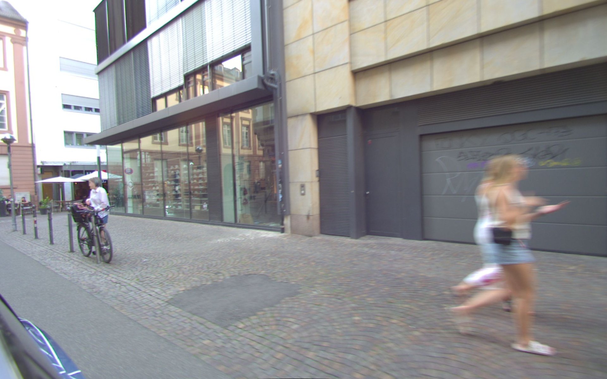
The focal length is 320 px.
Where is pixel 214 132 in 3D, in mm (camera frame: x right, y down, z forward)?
(-2846, -1843, 10657)

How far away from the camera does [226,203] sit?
10.8 meters

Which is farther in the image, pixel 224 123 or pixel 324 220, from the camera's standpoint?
pixel 224 123

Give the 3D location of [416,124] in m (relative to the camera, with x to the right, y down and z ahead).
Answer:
(2.60, -1.37, 6.94)

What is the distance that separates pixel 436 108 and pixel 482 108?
863 millimetres

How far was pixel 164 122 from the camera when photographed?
1210 cm

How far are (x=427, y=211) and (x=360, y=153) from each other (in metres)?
2.02

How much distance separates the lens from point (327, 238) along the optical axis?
7.79 meters

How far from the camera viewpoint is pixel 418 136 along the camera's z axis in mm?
6883

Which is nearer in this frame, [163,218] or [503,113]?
[503,113]

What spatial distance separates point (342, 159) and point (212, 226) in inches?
213

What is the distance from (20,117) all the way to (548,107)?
30.5 m

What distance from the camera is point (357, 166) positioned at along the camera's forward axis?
24.5ft

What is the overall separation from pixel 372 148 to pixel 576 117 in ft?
12.2

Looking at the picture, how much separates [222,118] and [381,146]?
5.76 m

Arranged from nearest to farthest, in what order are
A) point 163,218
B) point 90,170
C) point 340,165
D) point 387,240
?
point 387,240, point 340,165, point 163,218, point 90,170

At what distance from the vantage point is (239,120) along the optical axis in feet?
34.2

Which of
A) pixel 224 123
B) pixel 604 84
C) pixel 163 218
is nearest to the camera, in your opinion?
pixel 604 84

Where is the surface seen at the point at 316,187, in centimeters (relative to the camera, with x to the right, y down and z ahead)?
(46, -2, 819)

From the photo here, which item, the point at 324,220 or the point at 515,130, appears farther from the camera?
the point at 324,220

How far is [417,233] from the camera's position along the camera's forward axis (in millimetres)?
7035

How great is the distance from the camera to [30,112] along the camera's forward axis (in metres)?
23.4

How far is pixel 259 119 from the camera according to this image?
9879 mm
